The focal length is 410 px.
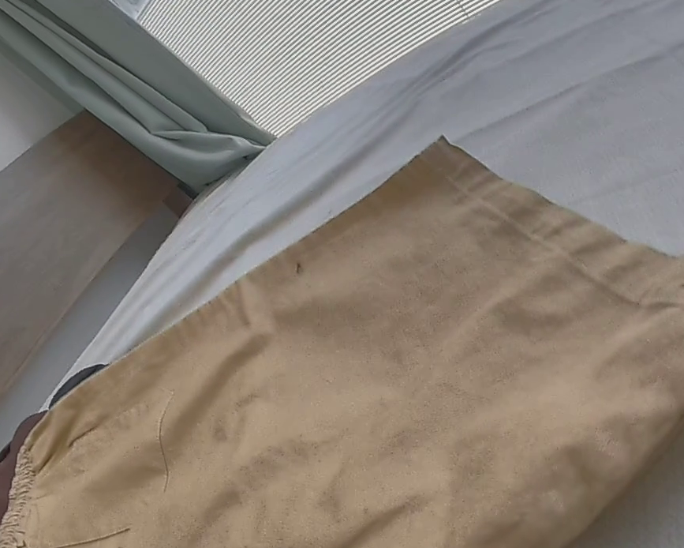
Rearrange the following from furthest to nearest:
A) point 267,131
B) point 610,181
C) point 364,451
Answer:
point 267,131
point 610,181
point 364,451

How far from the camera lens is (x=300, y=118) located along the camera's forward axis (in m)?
1.183

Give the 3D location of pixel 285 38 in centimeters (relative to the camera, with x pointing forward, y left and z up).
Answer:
(103.7, 12.7, 61.9)

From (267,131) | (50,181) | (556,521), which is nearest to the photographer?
(556,521)

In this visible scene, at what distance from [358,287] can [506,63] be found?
0.351 meters

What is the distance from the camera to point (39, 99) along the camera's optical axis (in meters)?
1.055

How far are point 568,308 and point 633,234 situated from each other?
0.057 meters

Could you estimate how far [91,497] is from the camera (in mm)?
220

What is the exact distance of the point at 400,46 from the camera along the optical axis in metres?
1.022

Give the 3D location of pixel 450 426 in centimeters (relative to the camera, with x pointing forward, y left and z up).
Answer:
(13.3, -3.8, -5.0)

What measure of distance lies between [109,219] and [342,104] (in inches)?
27.50

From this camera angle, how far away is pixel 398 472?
0.421 ft

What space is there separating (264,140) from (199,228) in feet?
1.316

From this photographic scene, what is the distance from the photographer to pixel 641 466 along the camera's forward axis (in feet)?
0.291

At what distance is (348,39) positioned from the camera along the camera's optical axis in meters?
1.028

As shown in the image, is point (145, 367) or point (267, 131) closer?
point (145, 367)

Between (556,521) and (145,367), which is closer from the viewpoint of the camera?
(556,521)

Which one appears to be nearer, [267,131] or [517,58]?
[517,58]

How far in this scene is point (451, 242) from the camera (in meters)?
0.231

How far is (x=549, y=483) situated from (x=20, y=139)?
1377mm

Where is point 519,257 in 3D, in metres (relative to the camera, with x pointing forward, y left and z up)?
(0.188, -0.081, 0.010)

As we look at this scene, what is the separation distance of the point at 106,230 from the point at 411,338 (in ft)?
3.622

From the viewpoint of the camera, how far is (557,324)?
0.464 feet
